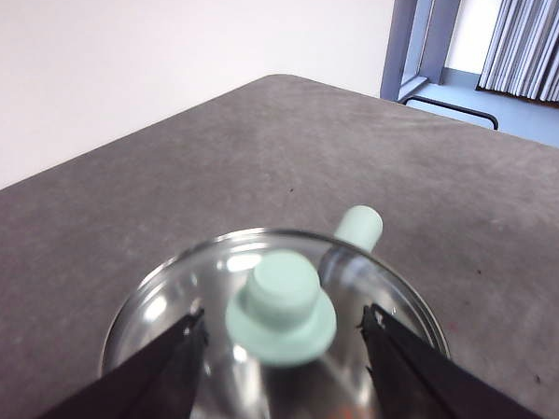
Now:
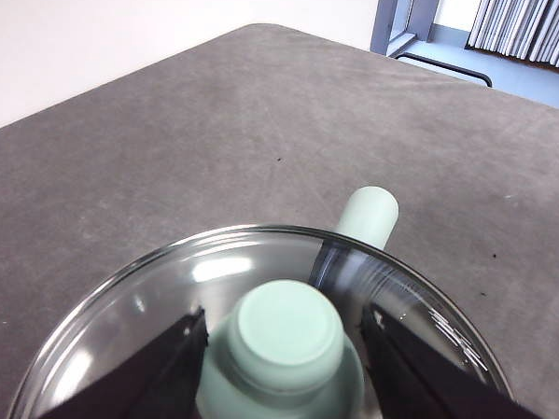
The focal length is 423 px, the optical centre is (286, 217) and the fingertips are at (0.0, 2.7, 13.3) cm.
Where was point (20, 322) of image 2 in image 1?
[77, 321]
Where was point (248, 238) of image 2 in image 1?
[262, 240]
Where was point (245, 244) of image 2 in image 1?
[260, 246]
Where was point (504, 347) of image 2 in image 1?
[483, 347]
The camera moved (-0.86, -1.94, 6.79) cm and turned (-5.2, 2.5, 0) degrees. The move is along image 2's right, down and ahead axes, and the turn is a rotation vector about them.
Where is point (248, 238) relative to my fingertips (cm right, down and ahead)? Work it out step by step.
Match in image 1: (262, 240)
Lens distortion: small
Corrected for the turn = (262, 240) rotated by (5.2, -2.5, 0) degrees = (243, 202)
Parallax in y = 202 − 238 = -36 px
Pixels from centre = 202 − 217 = -15 px
Depth = (focal length × move down − pixels from centre × move ahead) ÷ parallax = (423 × (-1.94) − (-15) × 6.79) ÷ (-36) = (-820.62 − (-101.85)) ÷ (-36) = -718.77 ÷ (-36) = 20.0 cm
Right of the camera = (x − centre x) × depth ÷ focal length = (248 − 286) × 20.0 ÷ 423 = -1.8 cm
Down from the camera = (y − centre y) × depth ÷ focal length = (238 − 217) × 20.0 ÷ 423 = 1.0 cm
Offset = (right, down, depth) − fingertips = (-1.8, 1.0, 20.0) − (0.0, 2.7, 13.3) = (-1.8, -1.7, 6.7) cm
Between the fingers? no
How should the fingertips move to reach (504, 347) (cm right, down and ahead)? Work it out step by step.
Match in image 1: (483, 347)
Lens distortion: small
Corrected for the turn = (483, 347) rotated by (5.2, -2.5, 0) degrees = (457, 304)
Parallax in x = 457 − 504 = -47 px
Pixels from centre = 457 − 286 = 171 px
Depth = (focal length × move right − pixels from centre × move ahead) ÷ parallax = (423 × (-0.86) − 171 × 6.79) ÷ (-47) = (-363.78 − 1161.09) ÷ (-47) = -1524.87 ÷ (-47) = 32.4 cm
Right of the camera ≈ 16.6 cm
Down from the camera ≈ 9.8 cm
Offset = (right, down, depth) − fingertips = (16.6, 9.8, 32.4) − (0.0, 2.7, 13.3) = (16.6, 7.1, 19.1) cm
Between the fingers? no
